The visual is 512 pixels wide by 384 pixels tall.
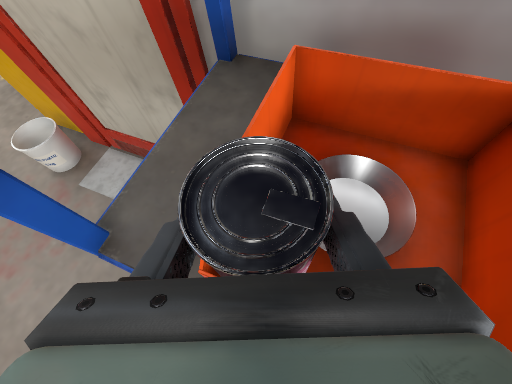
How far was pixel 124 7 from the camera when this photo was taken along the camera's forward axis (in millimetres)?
684

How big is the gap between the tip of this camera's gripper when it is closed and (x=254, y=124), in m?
0.139

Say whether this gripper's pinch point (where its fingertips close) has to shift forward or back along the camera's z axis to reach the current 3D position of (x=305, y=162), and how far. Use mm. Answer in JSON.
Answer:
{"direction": "back", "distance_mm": 36}

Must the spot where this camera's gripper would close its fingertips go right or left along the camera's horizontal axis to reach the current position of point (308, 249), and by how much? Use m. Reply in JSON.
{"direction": "right", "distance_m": 0.020}

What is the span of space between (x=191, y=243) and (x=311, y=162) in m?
0.068

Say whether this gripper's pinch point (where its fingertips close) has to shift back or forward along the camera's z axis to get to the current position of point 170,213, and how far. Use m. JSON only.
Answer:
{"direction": "forward", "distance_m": 0.209}

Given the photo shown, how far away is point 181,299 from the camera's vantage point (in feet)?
0.227

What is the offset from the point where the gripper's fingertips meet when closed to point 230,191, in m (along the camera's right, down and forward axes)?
(-0.014, -0.010, -0.041)

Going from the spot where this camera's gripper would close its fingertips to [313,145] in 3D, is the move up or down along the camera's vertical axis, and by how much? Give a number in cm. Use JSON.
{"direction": "up", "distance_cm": 8.5}

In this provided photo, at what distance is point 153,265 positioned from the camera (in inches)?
4.02

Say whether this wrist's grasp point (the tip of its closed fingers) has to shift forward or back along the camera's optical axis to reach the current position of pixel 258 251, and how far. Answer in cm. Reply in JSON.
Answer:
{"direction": "back", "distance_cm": 5.6}

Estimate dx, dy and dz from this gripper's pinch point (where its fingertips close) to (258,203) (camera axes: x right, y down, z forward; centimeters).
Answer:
(-0.1, -0.5, -4.5)

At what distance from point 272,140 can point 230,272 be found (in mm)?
69

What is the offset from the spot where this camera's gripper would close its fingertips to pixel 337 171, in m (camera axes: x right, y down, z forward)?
(0.116, -0.040, 0.204)

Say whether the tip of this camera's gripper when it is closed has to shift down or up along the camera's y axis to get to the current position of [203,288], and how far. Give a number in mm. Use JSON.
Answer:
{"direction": "down", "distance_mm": 18}

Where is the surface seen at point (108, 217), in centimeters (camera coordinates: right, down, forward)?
(-22.0, 3.8, 37.7)

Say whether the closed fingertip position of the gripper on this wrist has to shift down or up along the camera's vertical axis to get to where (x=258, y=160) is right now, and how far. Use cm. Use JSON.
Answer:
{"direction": "up", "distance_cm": 2.6}

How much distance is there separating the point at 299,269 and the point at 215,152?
7.2 cm

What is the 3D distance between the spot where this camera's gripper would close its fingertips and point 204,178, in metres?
0.049

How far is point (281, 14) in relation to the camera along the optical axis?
1.796 feet
